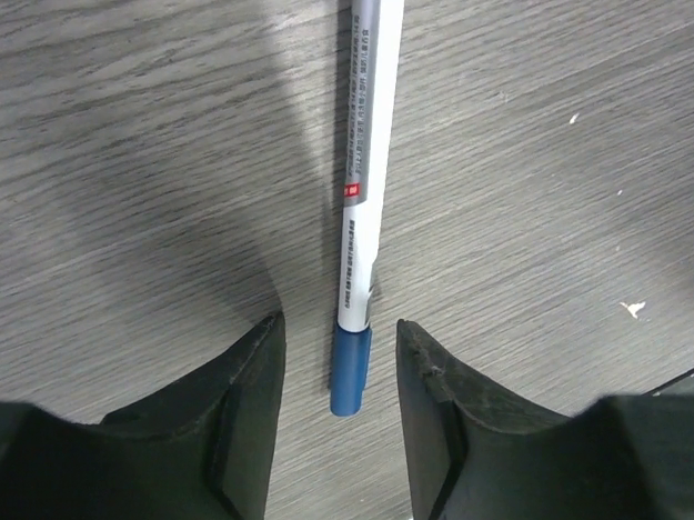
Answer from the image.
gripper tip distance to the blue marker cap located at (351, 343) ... 10 mm
